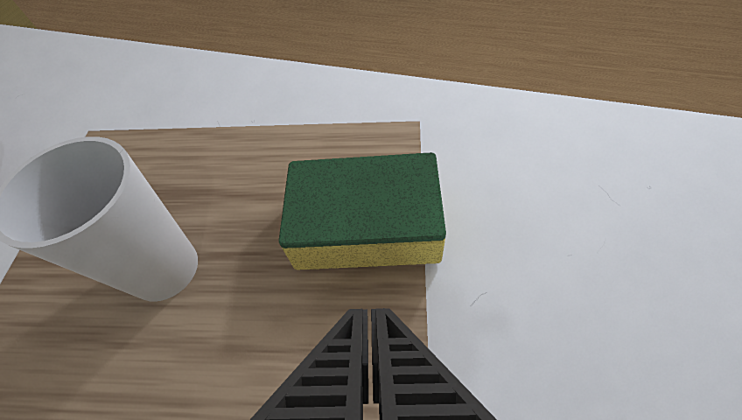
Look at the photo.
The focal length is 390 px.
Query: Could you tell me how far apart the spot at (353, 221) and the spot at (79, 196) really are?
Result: 16 cm
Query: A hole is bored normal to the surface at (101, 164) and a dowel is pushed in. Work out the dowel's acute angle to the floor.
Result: 6°
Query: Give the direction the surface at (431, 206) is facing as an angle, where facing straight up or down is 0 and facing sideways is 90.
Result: 0°
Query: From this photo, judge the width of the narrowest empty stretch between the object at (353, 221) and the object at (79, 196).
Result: 7 cm
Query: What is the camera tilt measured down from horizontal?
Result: 57°
